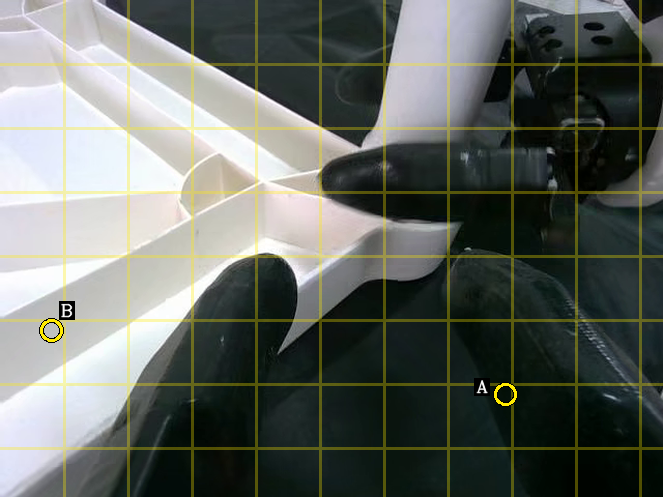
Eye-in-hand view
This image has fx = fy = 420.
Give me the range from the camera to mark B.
5.2 inches
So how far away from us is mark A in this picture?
2.9 inches
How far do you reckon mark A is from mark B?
5.3 inches
